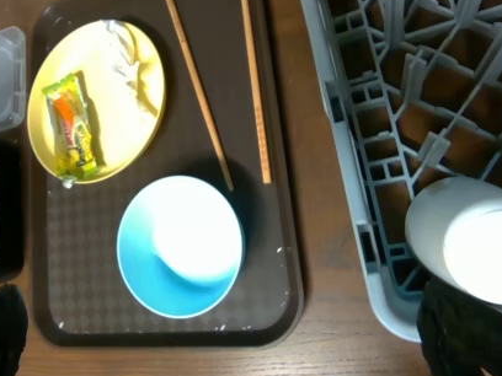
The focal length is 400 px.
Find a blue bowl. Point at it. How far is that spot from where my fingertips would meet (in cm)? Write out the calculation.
Where the fingertips would meet: pixel (213, 317), depth ≈ 9.5 cm
Blue bowl: pixel (181, 232), depth ≈ 38.2 cm
Ahead = object depth − fingertip depth = 38.2 − 9.5 = 28.7 cm
Right of the fingertips ≈ -3.1 cm
Down from the fingertips ≈ 2.4 cm
Total distance = √(ahead² + right² + down²) = √(28.7² + (-3.1)² + 2.4²) = 29.0 cm
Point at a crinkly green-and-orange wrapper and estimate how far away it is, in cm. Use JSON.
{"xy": [76, 162], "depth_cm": 43.3}
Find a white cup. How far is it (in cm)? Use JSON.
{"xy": [486, 241], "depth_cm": 20.6}
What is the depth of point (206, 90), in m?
0.401
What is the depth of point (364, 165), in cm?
31.7
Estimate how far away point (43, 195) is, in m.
0.465
